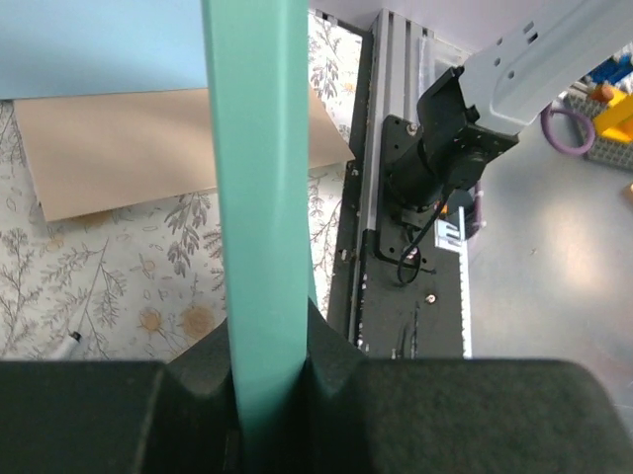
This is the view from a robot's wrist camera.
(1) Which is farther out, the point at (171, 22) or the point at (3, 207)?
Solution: point at (171, 22)
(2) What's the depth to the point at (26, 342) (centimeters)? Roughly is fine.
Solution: 29
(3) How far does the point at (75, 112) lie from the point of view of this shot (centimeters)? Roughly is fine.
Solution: 38
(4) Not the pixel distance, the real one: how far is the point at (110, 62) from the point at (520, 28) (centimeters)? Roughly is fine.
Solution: 37
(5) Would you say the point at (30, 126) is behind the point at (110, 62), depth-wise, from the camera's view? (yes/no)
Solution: No
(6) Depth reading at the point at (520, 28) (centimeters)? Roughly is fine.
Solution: 33
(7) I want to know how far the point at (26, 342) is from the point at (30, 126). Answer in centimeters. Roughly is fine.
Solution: 19
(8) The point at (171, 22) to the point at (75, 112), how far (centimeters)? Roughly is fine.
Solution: 17
